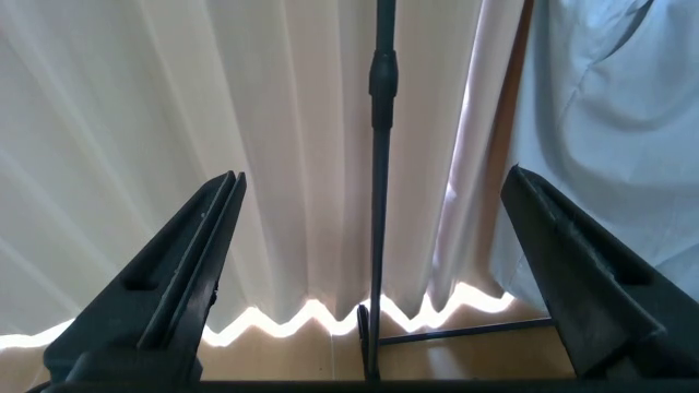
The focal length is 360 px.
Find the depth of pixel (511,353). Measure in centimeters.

About 92 cm

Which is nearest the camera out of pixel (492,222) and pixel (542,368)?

Pixel (492,222)

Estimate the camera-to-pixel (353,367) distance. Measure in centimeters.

About 89 cm

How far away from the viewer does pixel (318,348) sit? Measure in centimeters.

About 92 cm

